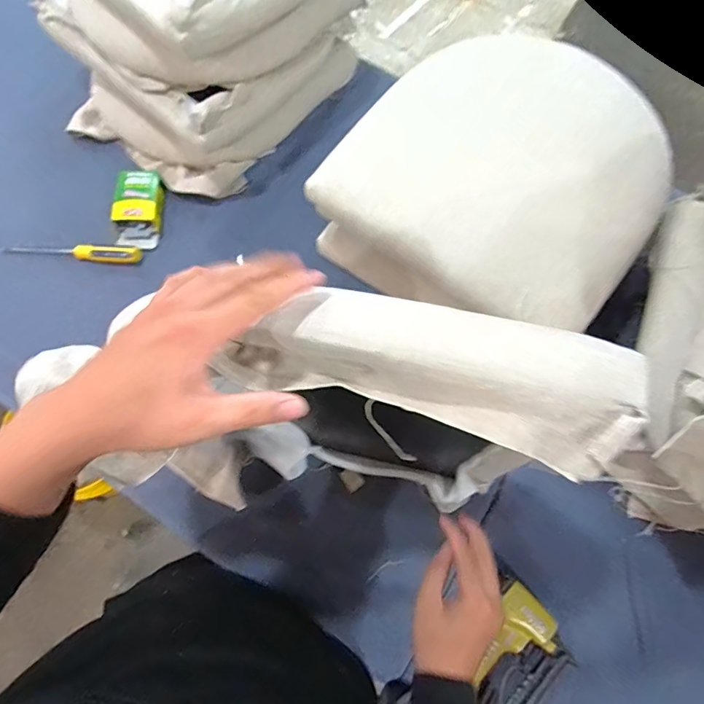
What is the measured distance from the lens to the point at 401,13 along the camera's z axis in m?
2.241

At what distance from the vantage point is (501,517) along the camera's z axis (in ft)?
2.674

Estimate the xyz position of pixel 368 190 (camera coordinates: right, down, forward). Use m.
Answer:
(0.024, -0.237, 0.686)

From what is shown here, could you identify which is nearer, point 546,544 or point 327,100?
point 546,544

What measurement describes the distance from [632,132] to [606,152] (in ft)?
0.187

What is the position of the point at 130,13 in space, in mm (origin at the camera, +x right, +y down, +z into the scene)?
(-351, -536, 739)

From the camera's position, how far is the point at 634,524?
71.2 centimetres

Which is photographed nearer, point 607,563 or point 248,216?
point 607,563

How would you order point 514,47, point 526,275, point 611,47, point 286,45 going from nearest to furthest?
point 526,275 → point 514,47 → point 286,45 → point 611,47

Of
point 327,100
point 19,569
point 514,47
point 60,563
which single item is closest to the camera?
point 19,569

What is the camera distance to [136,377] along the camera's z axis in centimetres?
28.5

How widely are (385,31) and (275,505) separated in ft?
7.377

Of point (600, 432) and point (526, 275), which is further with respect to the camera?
point (526, 275)

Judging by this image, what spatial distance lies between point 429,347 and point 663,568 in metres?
0.648

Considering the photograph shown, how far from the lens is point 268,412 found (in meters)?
0.290

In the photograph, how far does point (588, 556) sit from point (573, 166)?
58.3 centimetres

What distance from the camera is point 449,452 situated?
2.160 feet

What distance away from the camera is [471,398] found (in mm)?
333

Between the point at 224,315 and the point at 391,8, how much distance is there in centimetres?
252.8

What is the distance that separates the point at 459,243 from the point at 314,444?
34.9 centimetres

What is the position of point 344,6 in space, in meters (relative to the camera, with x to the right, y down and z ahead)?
(-0.015, -0.662, 0.896)

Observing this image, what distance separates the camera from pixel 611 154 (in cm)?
66.5

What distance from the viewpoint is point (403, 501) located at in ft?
2.330
